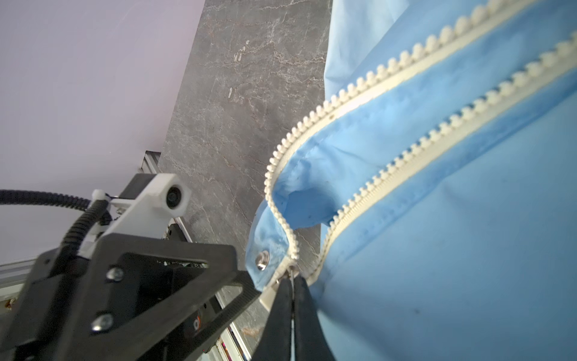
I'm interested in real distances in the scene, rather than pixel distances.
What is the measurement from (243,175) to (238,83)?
0.404 feet

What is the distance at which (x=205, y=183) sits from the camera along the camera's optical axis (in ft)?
1.08

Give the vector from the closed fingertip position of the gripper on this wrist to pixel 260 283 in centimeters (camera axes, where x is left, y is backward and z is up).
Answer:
(1.4, -0.5, 0.0)

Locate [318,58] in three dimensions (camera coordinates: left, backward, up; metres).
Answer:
(-0.028, -0.210, 0.111)

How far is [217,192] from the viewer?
30.7 centimetres

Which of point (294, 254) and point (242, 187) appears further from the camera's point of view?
point (242, 187)

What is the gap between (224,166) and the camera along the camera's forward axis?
299 mm

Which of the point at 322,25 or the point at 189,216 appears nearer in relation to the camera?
the point at 322,25

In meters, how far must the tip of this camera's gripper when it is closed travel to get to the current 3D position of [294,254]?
0.01

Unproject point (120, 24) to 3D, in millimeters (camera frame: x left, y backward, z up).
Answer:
(288, -341, 235)

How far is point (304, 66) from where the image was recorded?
0.22 m

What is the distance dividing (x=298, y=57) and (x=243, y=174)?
15.0 cm

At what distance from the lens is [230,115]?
0.30 meters

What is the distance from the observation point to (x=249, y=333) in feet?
0.22

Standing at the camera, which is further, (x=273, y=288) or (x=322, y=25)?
(x=322, y=25)

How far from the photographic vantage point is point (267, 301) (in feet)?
0.26

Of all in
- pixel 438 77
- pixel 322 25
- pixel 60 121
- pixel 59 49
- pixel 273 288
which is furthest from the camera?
pixel 60 121

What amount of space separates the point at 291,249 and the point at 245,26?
300mm

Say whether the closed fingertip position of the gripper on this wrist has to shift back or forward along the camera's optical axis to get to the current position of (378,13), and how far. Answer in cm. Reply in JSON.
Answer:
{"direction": "forward", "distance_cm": 6.4}

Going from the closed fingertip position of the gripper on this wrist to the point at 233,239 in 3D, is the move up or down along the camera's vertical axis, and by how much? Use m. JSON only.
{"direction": "down", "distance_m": 0.034}

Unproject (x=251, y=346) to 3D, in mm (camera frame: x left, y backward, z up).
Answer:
(12, -62, -49)

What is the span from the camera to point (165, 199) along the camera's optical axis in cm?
17.5

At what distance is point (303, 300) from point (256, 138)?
20.9 centimetres

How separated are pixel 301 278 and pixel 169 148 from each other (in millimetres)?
427

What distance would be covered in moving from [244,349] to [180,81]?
1.576 feet

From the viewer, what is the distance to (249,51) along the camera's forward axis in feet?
0.90

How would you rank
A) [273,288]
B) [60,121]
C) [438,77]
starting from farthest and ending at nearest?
[60,121], [273,288], [438,77]
